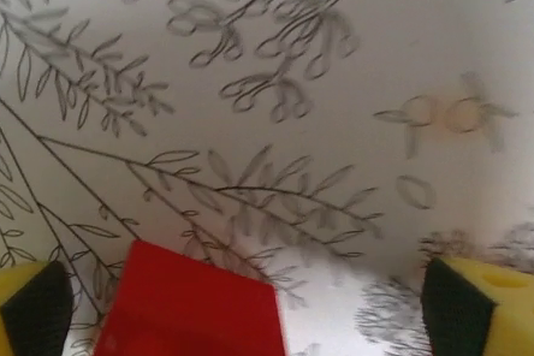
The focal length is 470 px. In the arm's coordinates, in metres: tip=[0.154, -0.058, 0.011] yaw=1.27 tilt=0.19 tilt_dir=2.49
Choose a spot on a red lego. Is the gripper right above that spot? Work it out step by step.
Red lego: pixel (178, 332)
Spot straight below the gripper: (245, 281)
Offset right in the picture: about -0.013 m
Offset up in the picture: about 0.000 m
Picture right, in the arm's axes = (cos(yaw), sin(yaw)) = (cos(1.27), sin(1.27)) = (0.296, 0.955)
Picture up, in the arm's axes = (-sin(yaw), cos(yaw)) = (-0.955, 0.296)
Move = offset right * picture right + offset up * picture up = -0.013 * (0.296, 0.955) + 0.000 * (-0.955, 0.296) = (-0.004, -0.012) m
Target = tip + move = (0.154, -0.058) + (-0.004, -0.012) = (0.150, -0.070) m
Distance to move = sqrt((-0.004)^2 + (-0.012)^2) = 0.013 m
Lined up (within 0.02 m)? 0.013 < 0.02, so yes
